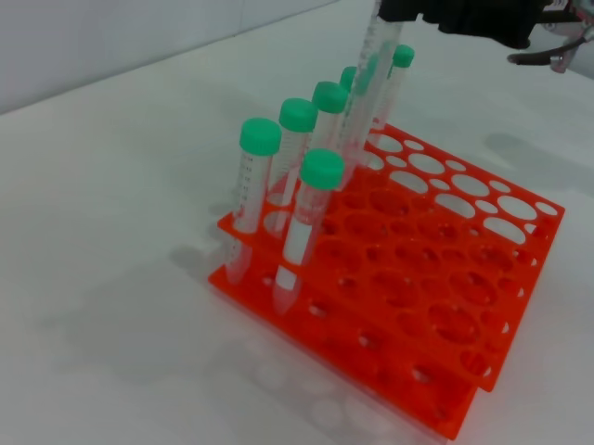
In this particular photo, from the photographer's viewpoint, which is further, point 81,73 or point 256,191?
point 81,73

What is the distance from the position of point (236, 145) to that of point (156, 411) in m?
0.259

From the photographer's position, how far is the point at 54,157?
0.419 m

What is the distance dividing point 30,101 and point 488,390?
0.416 metres

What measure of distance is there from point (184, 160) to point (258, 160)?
17.7 cm

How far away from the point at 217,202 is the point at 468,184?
0.704 ft

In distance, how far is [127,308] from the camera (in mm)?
330

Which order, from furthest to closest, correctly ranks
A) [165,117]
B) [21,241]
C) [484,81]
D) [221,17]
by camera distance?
[484,81]
[221,17]
[165,117]
[21,241]

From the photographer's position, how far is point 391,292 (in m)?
0.327

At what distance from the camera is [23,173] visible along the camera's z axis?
39.8 cm

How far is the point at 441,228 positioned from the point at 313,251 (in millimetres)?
110

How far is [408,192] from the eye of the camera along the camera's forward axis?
1.304ft

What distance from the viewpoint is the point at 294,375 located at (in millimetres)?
320

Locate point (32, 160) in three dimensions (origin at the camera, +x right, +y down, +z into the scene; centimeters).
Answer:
(-18.6, -4.6, 41.0)

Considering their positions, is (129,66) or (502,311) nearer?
(502,311)

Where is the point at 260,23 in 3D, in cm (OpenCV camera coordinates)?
(-3.7, -24.6, 69.3)

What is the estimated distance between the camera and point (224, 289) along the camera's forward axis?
34.6 centimetres

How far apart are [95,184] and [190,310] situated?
131 millimetres

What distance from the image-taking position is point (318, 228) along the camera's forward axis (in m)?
0.300

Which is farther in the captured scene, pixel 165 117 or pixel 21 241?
pixel 165 117

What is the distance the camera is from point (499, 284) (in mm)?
358

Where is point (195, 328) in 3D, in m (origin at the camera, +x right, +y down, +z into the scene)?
(-0.055, 0.060, 0.330)

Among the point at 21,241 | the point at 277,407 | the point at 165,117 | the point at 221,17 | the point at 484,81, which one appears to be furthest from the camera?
the point at 484,81
